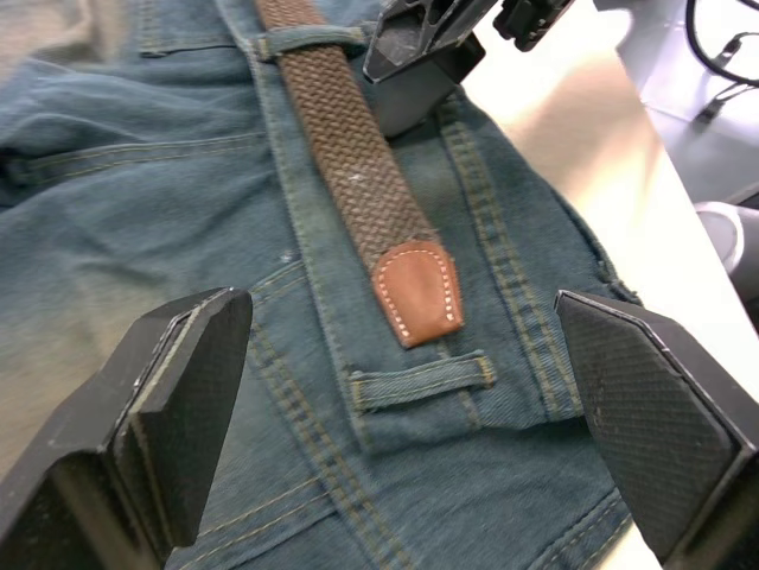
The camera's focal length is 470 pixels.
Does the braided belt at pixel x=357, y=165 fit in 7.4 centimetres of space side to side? Yes
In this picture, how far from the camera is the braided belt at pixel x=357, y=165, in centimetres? 19.2 centimetres
